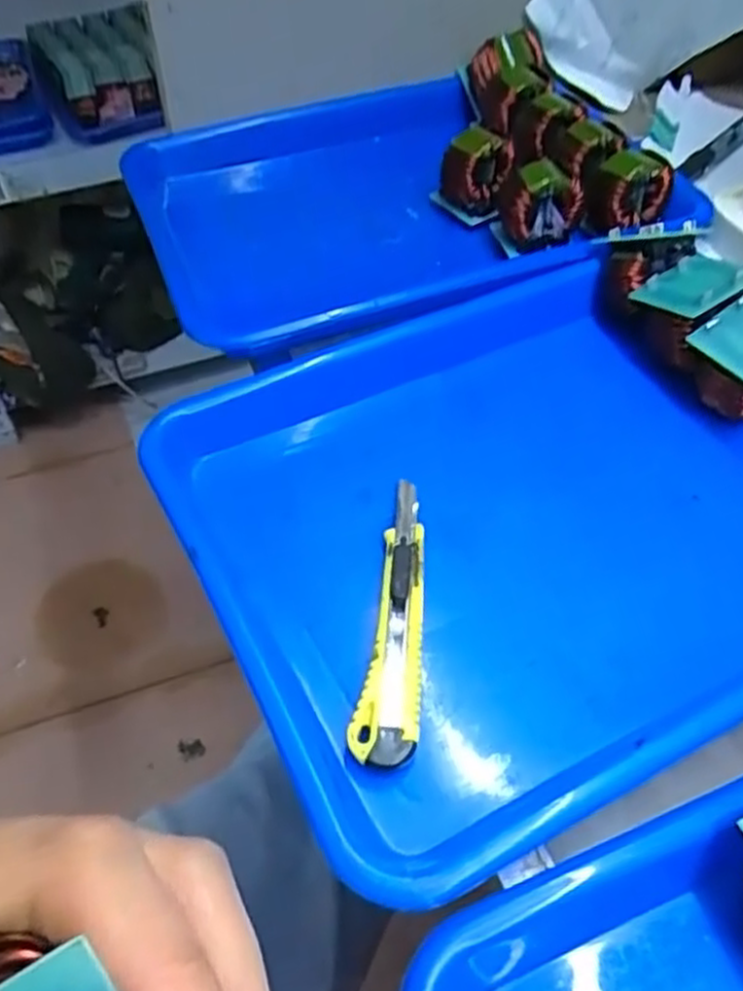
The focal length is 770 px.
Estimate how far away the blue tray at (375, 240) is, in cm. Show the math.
Edge pixels: (214, 348), (583, 232)
Real size across the view ≈ 25.9 cm
Size in the image = √((583 - 214)² + (348 - 232)²) = 387 px
Distance from the camera = focal length · real size / size in the image = 770 · 25.9 / 387 = 51.5 cm
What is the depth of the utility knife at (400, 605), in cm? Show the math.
Edge pixels: (413, 484), (360, 764)
Real size across the view ≈ 11.9 cm
Size in the image = √((413 - 360)² + (764 - 484)²) = 285 px
Distance from the camera = focal length · real size / size in the image = 770 · 11.9 / 285 = 32.2 cm
